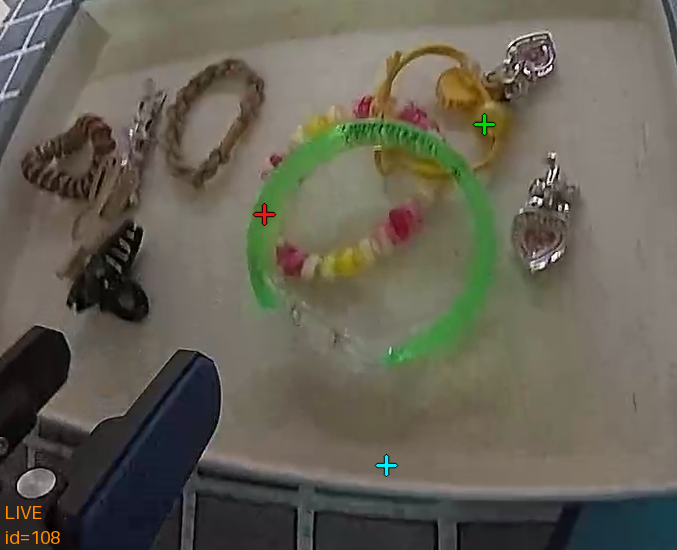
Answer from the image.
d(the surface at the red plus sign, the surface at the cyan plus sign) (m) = 0.085
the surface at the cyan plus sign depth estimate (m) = 0.165
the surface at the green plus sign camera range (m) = 0.183
